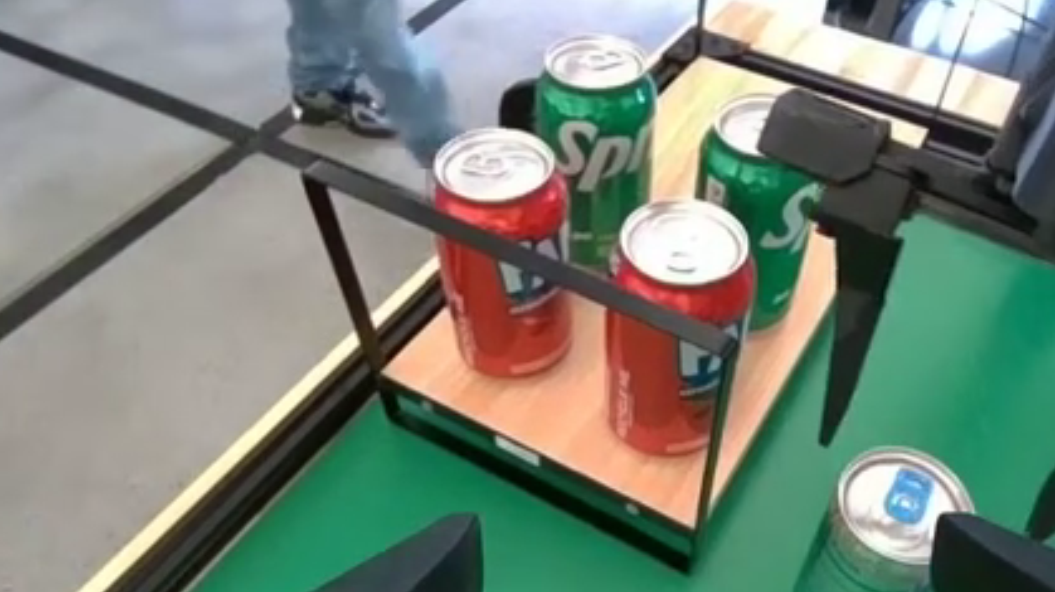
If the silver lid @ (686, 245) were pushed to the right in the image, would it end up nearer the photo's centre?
no
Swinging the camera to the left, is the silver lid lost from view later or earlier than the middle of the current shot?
earlier
